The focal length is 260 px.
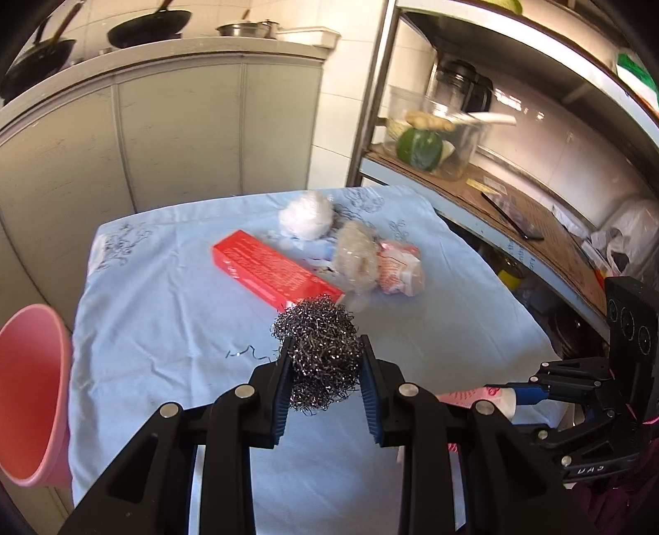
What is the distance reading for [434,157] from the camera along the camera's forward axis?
439 millimetres

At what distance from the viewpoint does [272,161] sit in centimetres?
93.1

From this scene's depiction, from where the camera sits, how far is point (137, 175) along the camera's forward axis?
0.52 metres

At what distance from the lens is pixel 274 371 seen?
0.299 ft

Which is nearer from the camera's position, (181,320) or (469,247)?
(181,320)

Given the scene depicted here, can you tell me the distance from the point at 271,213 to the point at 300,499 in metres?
0.32

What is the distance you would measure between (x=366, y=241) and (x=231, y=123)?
70.7 cm

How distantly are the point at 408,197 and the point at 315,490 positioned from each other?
418 mm

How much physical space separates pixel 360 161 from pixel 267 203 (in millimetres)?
269

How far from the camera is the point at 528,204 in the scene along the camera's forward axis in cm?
52.2

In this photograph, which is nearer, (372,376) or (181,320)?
(372,376)

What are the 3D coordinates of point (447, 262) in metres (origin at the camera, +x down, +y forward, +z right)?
(-0.008, 0.327, 0.163)

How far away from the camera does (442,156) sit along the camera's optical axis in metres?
0.44

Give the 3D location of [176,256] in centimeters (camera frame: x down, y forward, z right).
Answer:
(-1.4, 25.5, -17.5)

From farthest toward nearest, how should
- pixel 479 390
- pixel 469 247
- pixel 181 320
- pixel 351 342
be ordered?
1. pixel 469 247
2. pixel 181 320
3. pixel 479 390
4. pixel 351 342

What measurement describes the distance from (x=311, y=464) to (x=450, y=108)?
0.55 meters

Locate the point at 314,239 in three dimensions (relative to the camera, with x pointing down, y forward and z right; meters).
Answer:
(-0.033, 0.304, -0.018)

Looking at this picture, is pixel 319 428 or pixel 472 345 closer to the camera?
pixel 319 428

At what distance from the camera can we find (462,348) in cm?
22.8

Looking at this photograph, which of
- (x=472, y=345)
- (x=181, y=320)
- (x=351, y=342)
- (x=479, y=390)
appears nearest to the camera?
(x=351, y=342)

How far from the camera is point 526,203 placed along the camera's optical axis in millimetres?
527

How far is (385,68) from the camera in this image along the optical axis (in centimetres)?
38.1

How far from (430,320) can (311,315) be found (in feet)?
0.54
